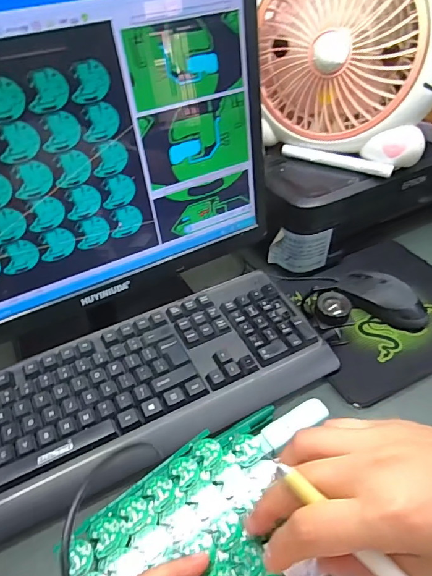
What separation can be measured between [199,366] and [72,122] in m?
0.263

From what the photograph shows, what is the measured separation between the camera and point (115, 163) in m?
0.404

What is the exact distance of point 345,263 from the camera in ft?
1.966

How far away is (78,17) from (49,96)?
0.212ft

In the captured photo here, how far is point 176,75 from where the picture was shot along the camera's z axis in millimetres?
396

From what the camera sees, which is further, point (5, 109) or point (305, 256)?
point (305, 256)

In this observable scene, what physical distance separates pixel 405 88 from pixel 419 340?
0.290m

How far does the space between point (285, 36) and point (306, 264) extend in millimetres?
278

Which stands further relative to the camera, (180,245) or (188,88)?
(180,245)

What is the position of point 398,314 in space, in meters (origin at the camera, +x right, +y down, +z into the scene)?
(0.223, 0.033, 0.508)

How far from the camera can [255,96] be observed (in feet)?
1.470

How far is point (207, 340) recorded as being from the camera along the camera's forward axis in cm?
45.7

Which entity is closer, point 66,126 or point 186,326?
point 66,126

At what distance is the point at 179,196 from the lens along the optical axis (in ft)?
1.500

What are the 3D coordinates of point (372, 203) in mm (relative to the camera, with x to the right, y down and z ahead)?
(220, -119, 590)

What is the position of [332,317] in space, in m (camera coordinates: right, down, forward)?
(0.130, 0.034, 0.463)

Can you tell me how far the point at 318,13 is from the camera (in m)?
0.564

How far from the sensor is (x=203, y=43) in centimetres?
39.7

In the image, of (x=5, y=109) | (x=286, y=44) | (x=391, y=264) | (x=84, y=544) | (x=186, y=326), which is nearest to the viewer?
(x=84, y=544)

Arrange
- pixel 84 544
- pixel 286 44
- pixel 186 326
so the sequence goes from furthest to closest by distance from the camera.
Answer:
pixel 286 44, pixel 186 326, pixel 84 544

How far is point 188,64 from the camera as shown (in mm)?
398

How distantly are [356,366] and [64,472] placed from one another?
320 mm

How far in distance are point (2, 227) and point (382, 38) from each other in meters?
0.455
